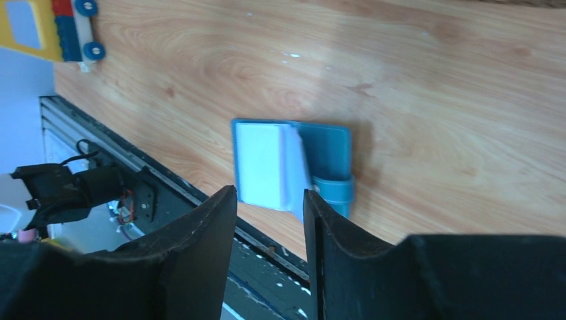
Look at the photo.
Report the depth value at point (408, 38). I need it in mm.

227

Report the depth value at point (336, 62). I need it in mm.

261

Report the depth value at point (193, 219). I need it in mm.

98

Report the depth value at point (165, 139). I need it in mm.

421

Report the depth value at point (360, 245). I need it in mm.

73

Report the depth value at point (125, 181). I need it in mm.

490

